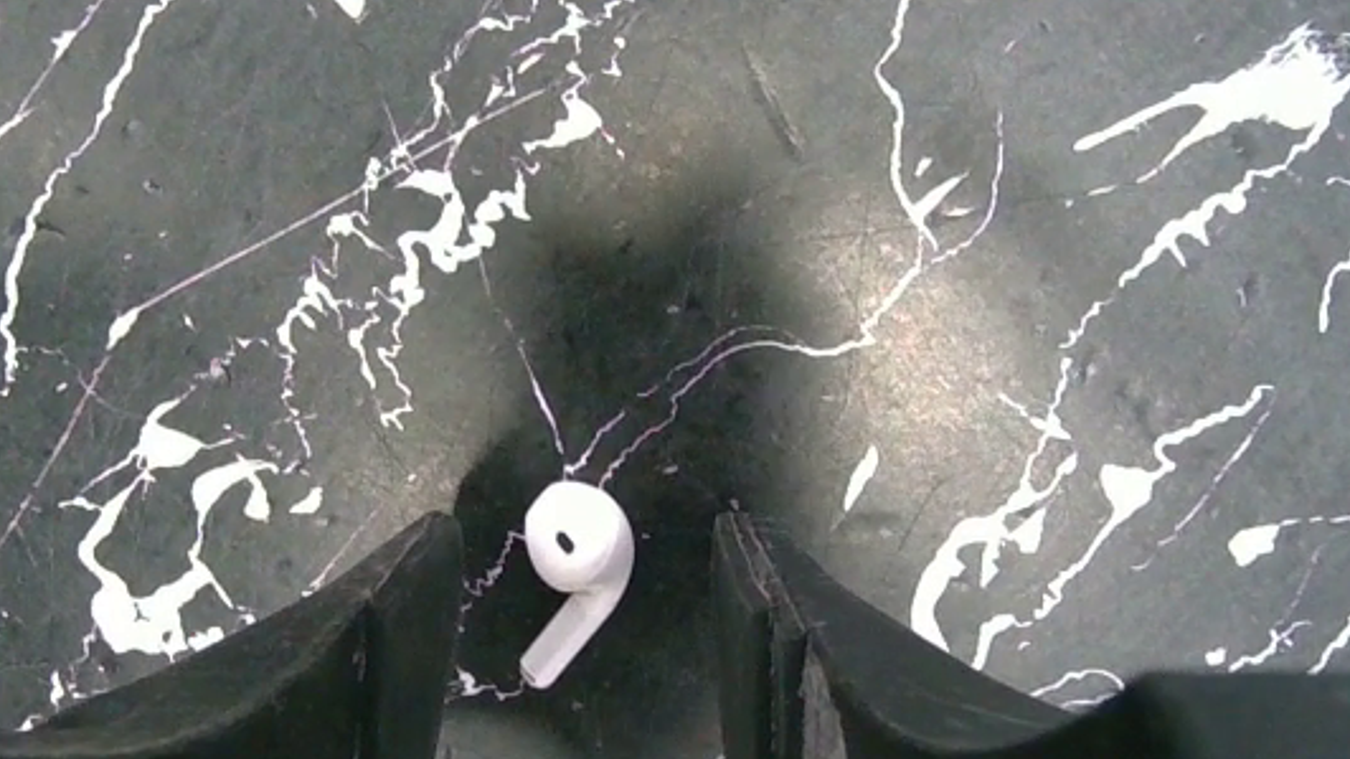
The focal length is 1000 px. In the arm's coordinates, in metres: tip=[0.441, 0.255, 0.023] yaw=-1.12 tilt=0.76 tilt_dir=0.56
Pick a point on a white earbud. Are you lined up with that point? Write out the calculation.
White earbud: pixel (577, 529)
Going straight down, the gripper lands at: (584, 530)
Offset right in the picture: about 0.000 m
Offset up in the picture: about 0.001 m
Picture right, in the arm's axes = (cos(yaw), sin(yaw)) = (cos(-1.12), sin(-1.12)) = (0.436, -0.900)
Picture up, in the arm's axes = (-sin(yaw), cos(yaw)) = (0.900, 0.436)
Move = offset right * picture right + offset up * picture up = 0.000 * (0.436, -0.900) + 0.001 * (0.900, 0.436) = (0.001, 0.000) m
Target = tip + move = (0.441, 0.255) + (0.001, 0.000) = (0.442, 0.255) m
Length of the move = sqrt(0.001^2 + 0.000^2) = 0.001 m
Lined up (within 0.02 m)? 0.001 < 0.02, so yes
